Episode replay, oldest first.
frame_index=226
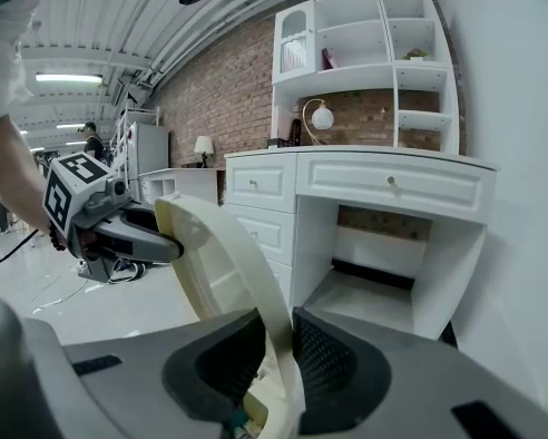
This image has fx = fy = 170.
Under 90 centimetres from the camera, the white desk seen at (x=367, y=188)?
yes
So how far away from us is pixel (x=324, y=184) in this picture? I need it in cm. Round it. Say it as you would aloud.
fifty-three centimetres
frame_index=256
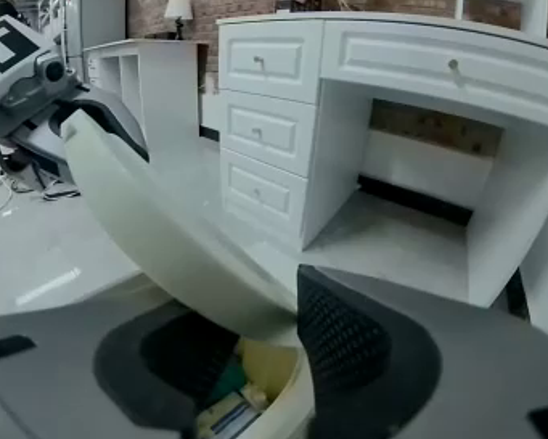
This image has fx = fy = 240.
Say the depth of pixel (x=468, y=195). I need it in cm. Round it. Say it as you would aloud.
ninety-seven centimetres
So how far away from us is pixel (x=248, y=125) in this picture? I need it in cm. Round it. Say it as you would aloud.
seventy-five centimetres
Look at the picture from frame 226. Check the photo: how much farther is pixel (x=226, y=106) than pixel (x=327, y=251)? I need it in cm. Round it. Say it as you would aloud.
fifty-six centimetres
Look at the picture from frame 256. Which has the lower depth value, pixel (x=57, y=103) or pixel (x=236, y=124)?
pixel (x=57, y=103)
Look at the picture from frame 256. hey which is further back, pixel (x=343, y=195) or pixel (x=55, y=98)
pixel (x=343, y=195)
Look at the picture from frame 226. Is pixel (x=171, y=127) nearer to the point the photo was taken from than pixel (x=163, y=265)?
no
